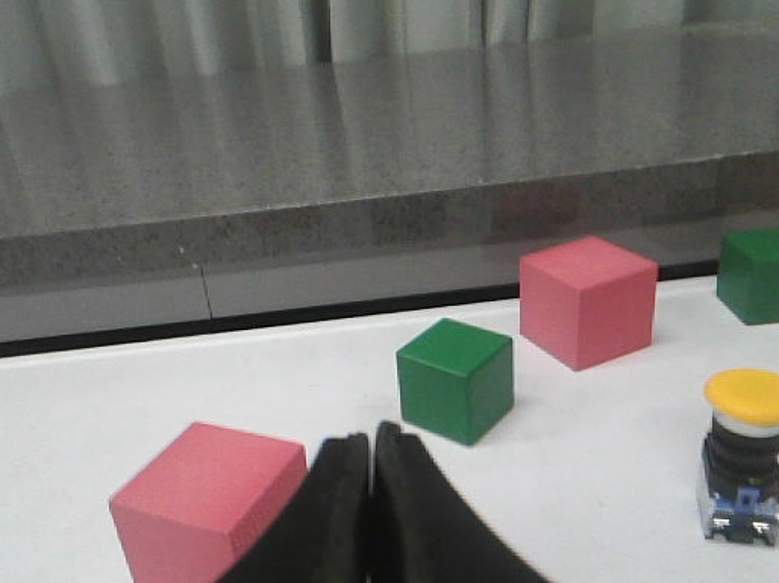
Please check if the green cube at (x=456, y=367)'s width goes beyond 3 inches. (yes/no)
no
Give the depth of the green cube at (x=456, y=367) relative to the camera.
15.6 inches
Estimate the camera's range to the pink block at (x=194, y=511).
11.9 inches
